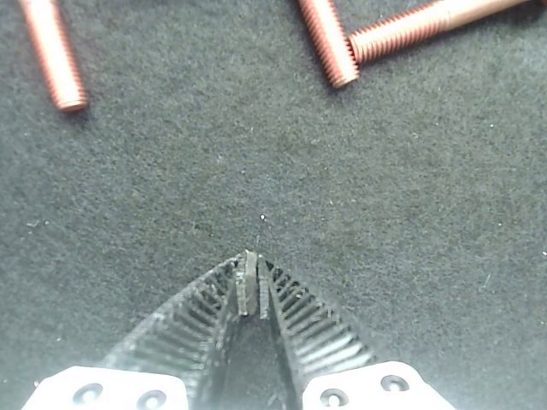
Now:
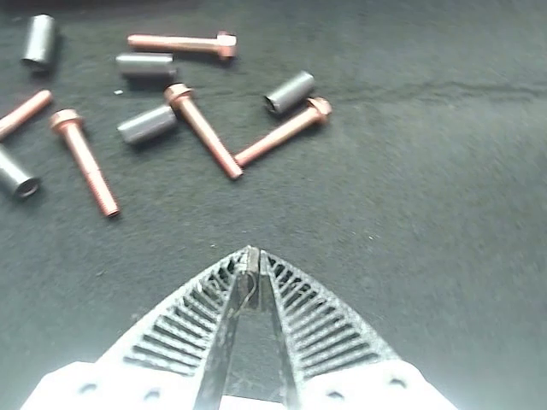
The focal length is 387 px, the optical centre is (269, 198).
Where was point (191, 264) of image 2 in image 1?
[214, 244]
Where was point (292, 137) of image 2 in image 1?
[480, 20]
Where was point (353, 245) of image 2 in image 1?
[536, 279]
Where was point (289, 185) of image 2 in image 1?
[445, 126]
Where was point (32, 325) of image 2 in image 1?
out of view
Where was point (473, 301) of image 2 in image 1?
out of view
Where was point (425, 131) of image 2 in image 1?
out of view
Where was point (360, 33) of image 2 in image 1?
out of view
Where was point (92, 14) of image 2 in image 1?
out of view
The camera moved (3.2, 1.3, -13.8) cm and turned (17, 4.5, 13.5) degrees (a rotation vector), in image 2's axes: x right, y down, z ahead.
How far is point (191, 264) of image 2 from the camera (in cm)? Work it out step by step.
Same point in image 1: (214, 244)
Lens distortion: small
Corrected for the turn = (214, 244) rotated by (-17, -4.5, -13.5) degrees = (204, 386)
Disparity in y = 386 − 264 = 122 px
Pixels from centre = 386 − 198 = 188 px
Depth = (focal length × move down − pixels from centre × move ahead) / disparity = (387 × 1.3 − 188 × (-13.8)) / 122 = (503.1 − (-2594.4)) / 122 = 3097.5 / 122 = 25.4 cm
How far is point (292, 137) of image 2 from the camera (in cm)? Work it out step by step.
Same point in image 1: (480, 20)
Lens distortion: small
Corrected for the turn = (480, 20) rotated by (-17, -4.5, -13.5) degrees = (396, 114)
Disparity in x = 396 − 292 = 104 px
Pixels from centre = 396 − 269 = 127 px
Depth = (focal length × move right − pixels from centre × move ahead) / disparity = (387 × 3.2 − 127 × (-13.8)) / 104 = (1238.4 − (-1752.6)) / 104 = 2991 / 104 = 28.8 cm
